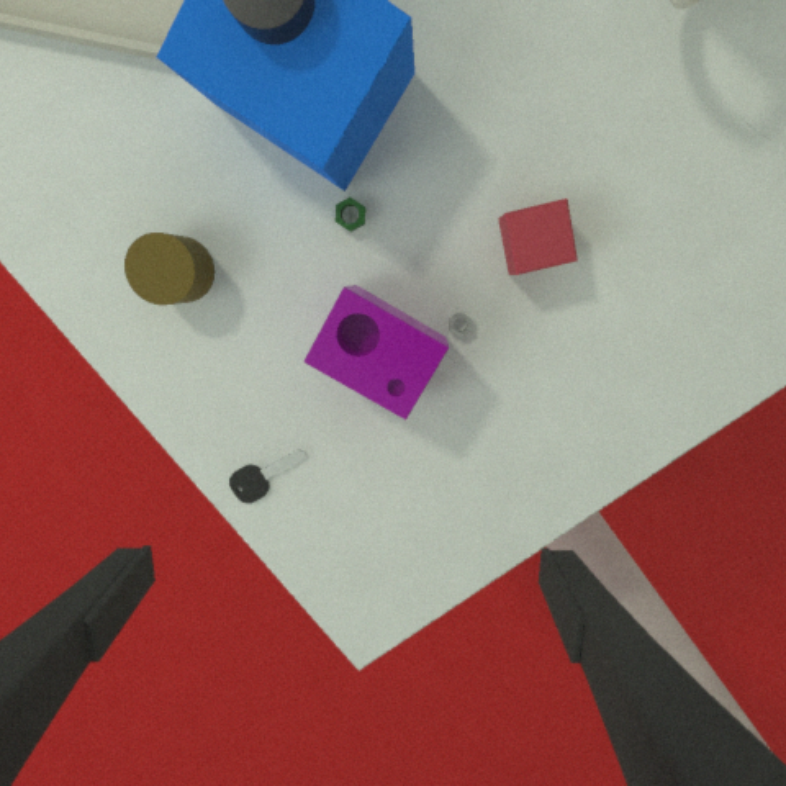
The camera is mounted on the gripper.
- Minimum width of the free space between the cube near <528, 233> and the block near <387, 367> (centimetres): 5.0
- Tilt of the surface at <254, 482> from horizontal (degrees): 0
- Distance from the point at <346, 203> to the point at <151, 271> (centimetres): 11.2
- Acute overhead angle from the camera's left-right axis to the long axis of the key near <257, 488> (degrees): 30
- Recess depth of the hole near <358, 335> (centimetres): 1.6
